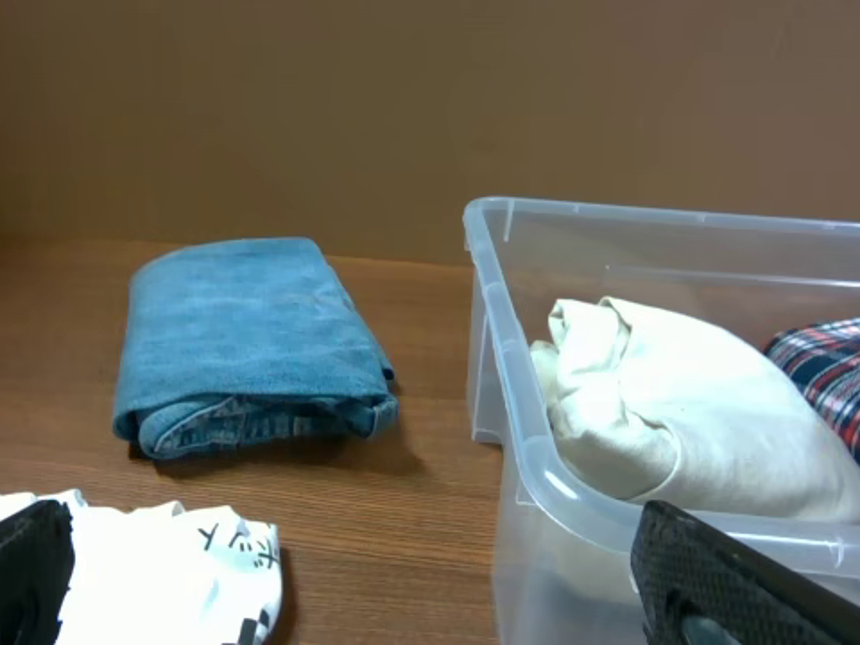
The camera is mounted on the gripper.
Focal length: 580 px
In the gripper's frame, the white garment at pixel (174, 581) sits relative to its pointing line, up or down, at 0.132 metres down.
The lateral correction needed for the white garment at pixel (174, 581) is to the left.
Depth-wise, along the approach, the white garment at pixel (174, 581) lies in front of the fingers by 0.100 metres.
The Euclidean distance from the gripper fingertips to the plaid shirt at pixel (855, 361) is 0.387 metres.
Aligning the TCP with the blue cloth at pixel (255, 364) requires a shift to the left.
